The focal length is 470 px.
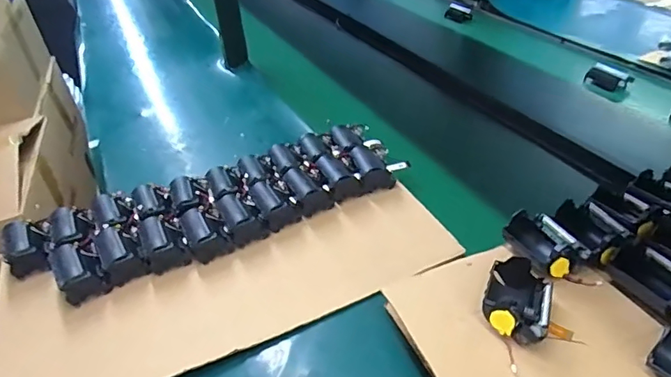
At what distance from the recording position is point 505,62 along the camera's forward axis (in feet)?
4.410

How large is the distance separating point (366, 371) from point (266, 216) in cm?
23.3

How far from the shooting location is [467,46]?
1.459m

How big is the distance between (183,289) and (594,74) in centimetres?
81.5

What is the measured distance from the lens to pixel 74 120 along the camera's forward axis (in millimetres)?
1027

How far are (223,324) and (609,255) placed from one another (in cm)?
39.2

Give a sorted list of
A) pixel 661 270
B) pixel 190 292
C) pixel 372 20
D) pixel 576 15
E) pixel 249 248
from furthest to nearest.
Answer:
pixel 372 20 > pixel 576 15 > pixel 249 248 > pixel 190 292 > pixel 661 270

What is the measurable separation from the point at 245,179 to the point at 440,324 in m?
0.342

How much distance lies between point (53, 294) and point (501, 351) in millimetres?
481

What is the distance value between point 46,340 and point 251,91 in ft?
1.945

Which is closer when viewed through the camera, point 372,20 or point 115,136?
point 115,136

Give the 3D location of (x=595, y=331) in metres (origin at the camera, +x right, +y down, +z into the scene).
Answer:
(0.228, 0.126, 0.409)

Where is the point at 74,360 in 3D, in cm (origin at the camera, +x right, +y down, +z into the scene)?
(-27.0, 17.7, 48.2)

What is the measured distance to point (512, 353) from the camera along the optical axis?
0.393 meters

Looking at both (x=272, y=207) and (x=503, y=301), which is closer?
(x=503, y=301)

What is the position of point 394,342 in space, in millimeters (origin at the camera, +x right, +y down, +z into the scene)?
(59, 153, 465)

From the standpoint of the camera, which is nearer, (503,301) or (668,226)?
(503,301)

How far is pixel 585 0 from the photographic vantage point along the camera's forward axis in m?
1.282

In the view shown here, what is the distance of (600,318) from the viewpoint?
0.419 meters

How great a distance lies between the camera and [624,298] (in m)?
0.433

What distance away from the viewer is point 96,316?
52.0 cm

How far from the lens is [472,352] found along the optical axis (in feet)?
1.298

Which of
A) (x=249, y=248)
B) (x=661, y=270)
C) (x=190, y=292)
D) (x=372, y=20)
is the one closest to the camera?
(x=661, y=270)
